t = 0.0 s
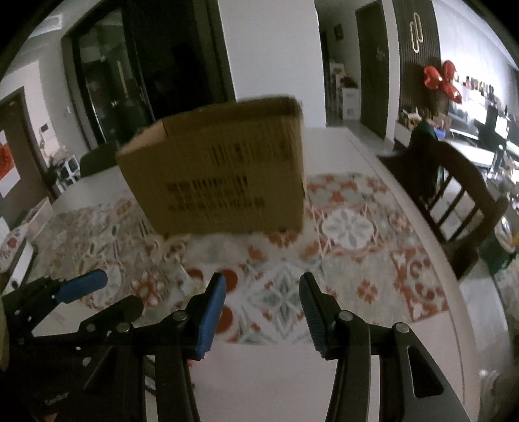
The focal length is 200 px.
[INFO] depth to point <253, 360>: 6 inches.
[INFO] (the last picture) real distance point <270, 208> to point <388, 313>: 7 inches.
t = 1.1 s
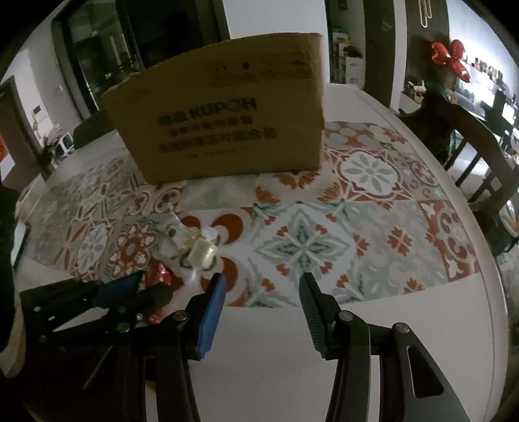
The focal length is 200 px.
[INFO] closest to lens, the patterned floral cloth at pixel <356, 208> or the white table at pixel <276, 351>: The white table.
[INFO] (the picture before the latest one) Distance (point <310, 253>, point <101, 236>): 16 inches.
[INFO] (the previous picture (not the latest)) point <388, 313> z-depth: 6 inches.
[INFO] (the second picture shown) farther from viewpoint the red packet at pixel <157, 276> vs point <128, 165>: Point <128, 165>.
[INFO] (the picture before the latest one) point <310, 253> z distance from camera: 9 inches.
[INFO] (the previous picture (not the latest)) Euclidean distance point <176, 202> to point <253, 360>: 8 inches.
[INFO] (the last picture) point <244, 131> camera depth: 7 inches.
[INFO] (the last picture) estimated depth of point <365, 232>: 6 inches.
